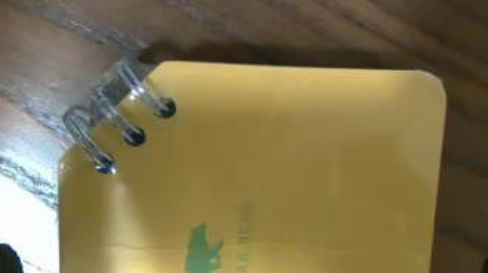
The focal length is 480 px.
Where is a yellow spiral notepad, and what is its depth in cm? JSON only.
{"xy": [263, 198], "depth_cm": 10.2}
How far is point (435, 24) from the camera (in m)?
0.114
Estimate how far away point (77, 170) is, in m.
0.103
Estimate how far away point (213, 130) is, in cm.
10.2
